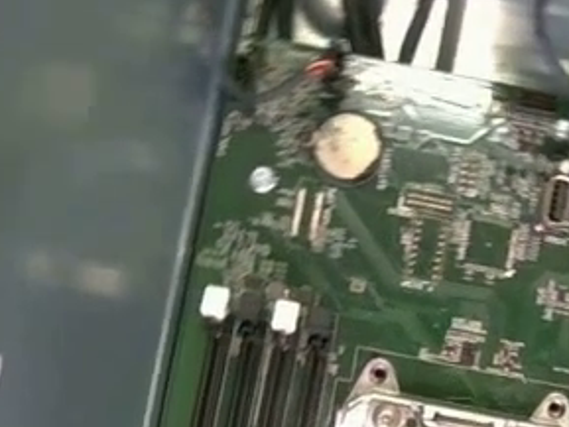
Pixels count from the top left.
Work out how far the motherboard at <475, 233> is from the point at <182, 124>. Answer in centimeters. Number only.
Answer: 9.2
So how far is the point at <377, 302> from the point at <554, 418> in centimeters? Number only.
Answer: 6.6
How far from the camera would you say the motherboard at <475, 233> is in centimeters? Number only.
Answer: 23.9
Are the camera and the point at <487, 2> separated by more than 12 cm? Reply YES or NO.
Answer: YES.
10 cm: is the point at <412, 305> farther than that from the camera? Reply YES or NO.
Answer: YES.
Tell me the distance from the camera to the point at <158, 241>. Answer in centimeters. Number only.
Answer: 22.3
